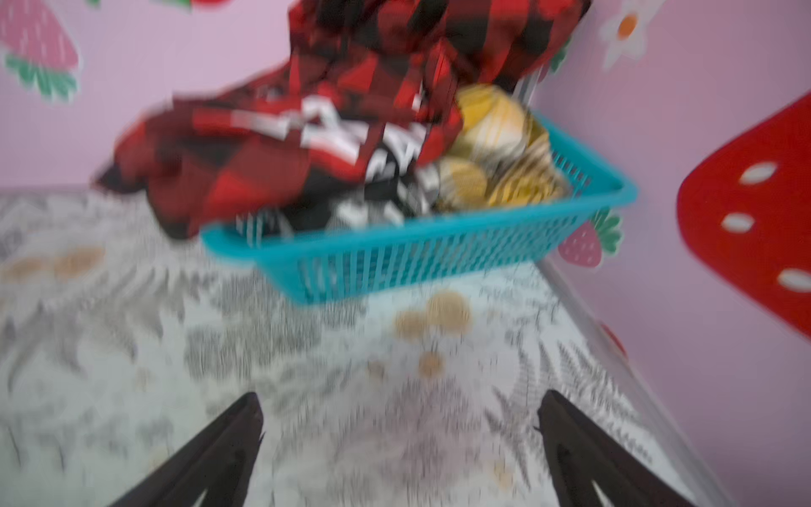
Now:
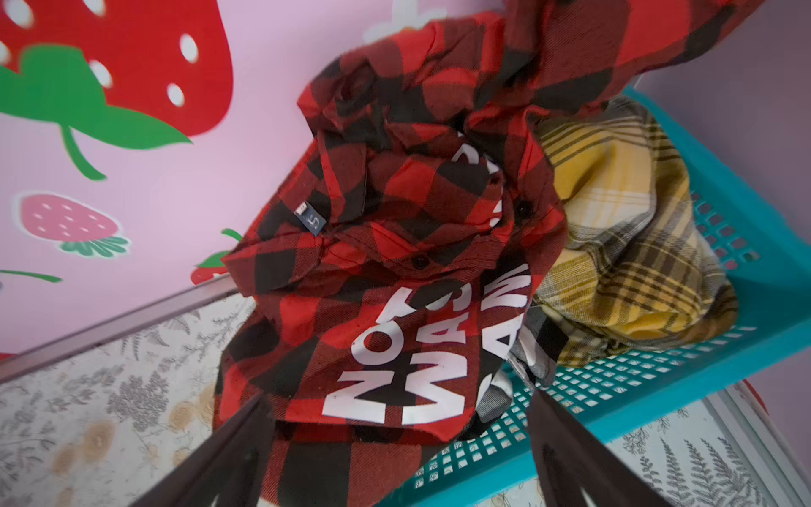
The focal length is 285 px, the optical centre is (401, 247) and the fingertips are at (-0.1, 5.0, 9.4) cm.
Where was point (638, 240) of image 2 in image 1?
[515, 157]
